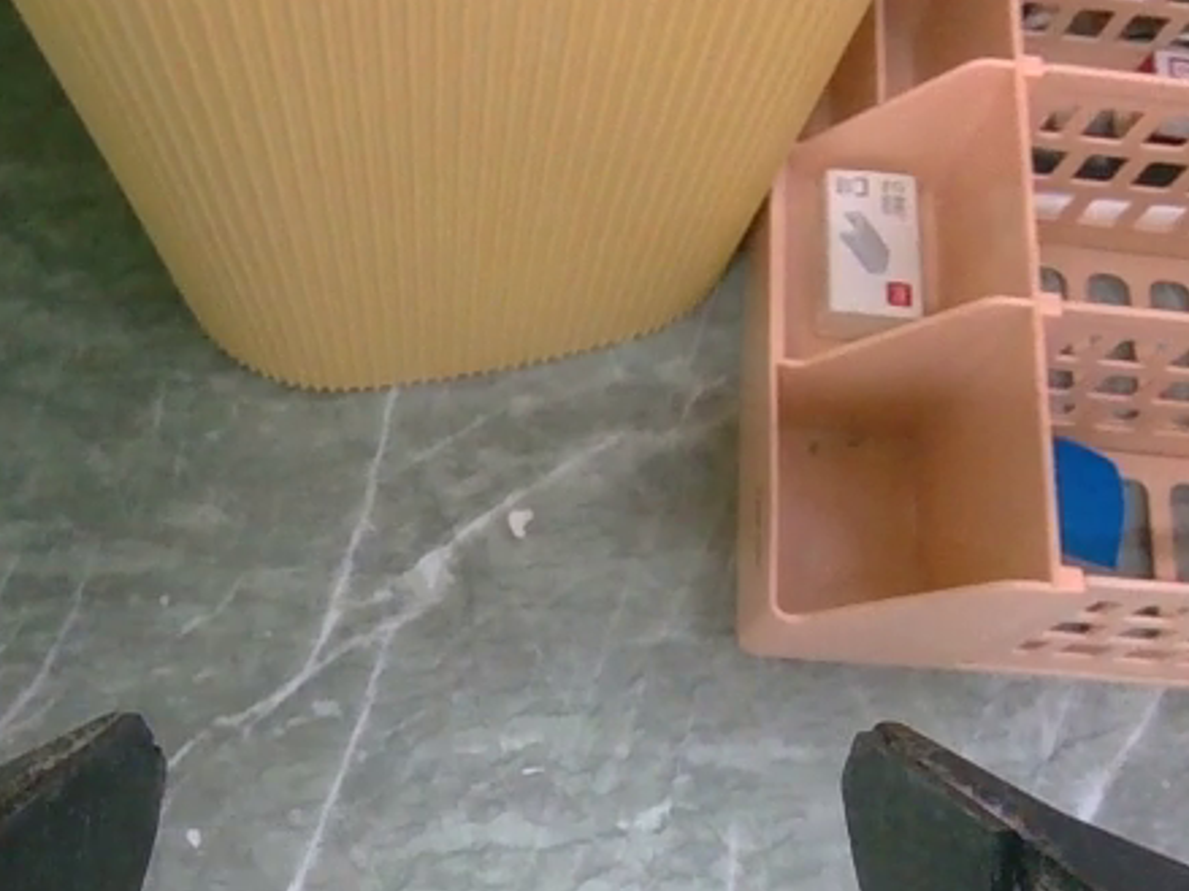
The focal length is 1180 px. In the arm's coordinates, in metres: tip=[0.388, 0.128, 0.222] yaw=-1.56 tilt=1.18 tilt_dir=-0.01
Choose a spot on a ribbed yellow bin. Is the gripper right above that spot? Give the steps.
Ribbed yellow bin: at (448, 150)
Spot straight below the gripper: (483, 887)
Gap right in the picture ~ -0.012 m
Gap up in the picture ~ 0.154 m
Picture right, in the arm's axes = (cos(yaw), sin(yaw)) = (cos(-1.56), sin(-1.56)) = (0.011, -1.000)
Picture up, in the arm's axes = (-sin(yaw), cos(yaw)) = (1.000, 0.011)
Move = gap right * picture right + gap up * picture up = -0.012 * (0.011, -1.000) + 0.154 * (1.000, 0.011) = (0.154, 0.014) m
Goal = tip + move = (0.388, 0.128) + (0.154, 0.014) = (0.542, 0.142) m
Length of the move = sqrt(0.154**2 + 0.014**2) = 0.155 m
Lined up (within 0.02 m)? 0.155 >= 0.02, so no
